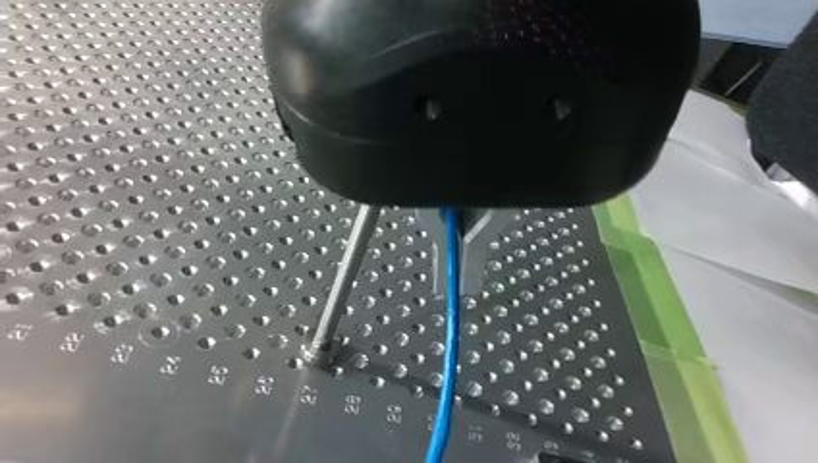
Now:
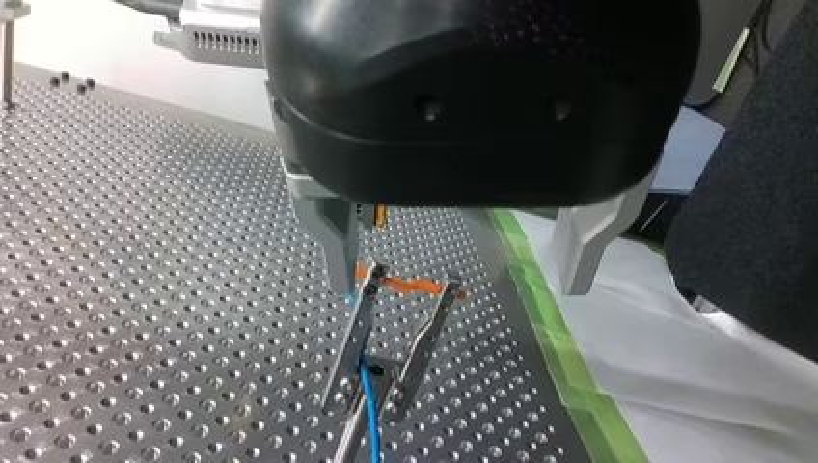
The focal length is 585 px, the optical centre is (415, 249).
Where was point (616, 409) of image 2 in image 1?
[657, 253]
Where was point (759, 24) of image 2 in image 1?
out of view
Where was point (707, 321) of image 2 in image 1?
[778, 189]
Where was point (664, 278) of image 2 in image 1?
[741, 142]
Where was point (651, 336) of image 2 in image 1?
[712, 194]
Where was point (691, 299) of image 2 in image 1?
[765, 166]
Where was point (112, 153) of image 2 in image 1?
out of view
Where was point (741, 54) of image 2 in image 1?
out of view
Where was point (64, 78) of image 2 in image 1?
out of view
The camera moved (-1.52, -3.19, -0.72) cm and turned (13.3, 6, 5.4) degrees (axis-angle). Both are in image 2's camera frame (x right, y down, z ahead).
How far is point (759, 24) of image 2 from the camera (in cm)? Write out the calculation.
Match in image 1: out of view, so can't triangulate
Estimated depth ≈ 109.1 cm
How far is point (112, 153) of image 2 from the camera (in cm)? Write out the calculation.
Match in image 1: out of view, so can't triangulate
Estimated depth ≈ 58.9 cm
